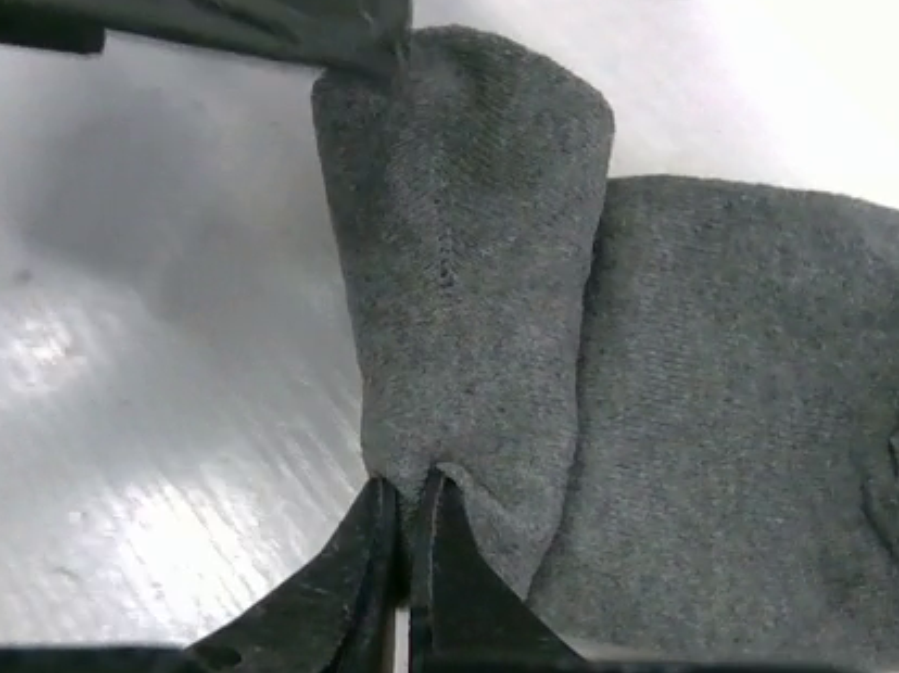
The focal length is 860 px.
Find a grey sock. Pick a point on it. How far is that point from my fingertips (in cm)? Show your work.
Where the fingertips would meet: pixel (412, 501), depth: about 14.9 cm
Grey sock: pixel (461, 172), depth: about 14.5 cm
Ahead = object depth - fingertip depth = 14.5 - 14.9 = -0.4 cm
Right of the fingertips: about 0.8 cm
Down from the fingertips: about -5.6 cm
Straight-line distance = sqrt(ahead^2 + right^2 + down^2) = sqrt((-0.4)^2 + 0.8^2 + (-5.6)^2) = 5.7 cm
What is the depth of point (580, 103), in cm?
14.9
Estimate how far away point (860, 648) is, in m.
0.149
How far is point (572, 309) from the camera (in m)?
0.151
